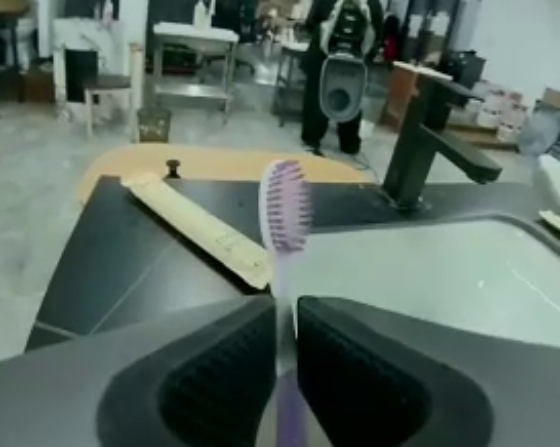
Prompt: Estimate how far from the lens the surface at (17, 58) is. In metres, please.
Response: 2.062 metres

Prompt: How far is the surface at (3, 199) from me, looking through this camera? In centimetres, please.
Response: 139.6 centimetres

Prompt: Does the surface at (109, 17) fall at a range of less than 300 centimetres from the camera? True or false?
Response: true

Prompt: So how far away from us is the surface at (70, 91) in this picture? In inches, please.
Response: 81.2 inches

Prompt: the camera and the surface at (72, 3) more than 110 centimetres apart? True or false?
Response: true

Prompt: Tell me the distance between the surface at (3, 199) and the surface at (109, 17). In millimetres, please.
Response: 1715 millimetres

